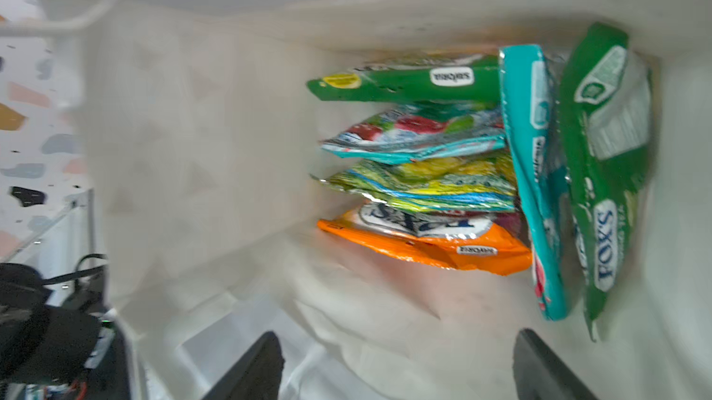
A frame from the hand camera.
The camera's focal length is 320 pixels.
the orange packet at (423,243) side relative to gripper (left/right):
right
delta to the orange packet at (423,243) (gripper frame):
right by 0.018 m, down by 0.046 m, forward by 0.100 m
